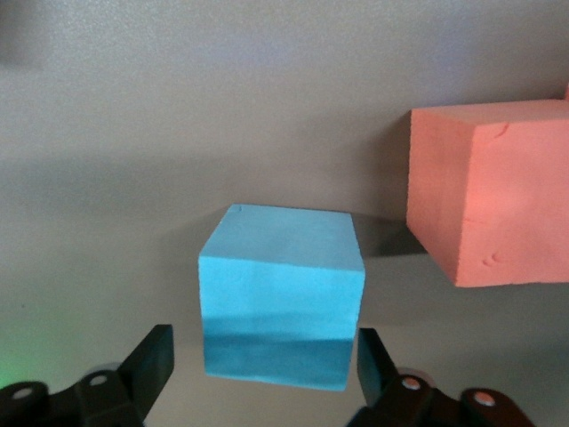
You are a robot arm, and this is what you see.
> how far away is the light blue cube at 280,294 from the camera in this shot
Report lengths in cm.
Approx. 12.7 centimetres.
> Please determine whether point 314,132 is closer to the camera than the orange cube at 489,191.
No.
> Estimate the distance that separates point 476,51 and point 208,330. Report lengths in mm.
Approx. 161 millimetres.
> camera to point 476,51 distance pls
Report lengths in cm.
Approx. 14.6 centimetres.
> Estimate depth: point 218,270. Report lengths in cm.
Approx. 12.5 centimetres.
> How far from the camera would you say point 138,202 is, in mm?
Approx. 178 millimetres.
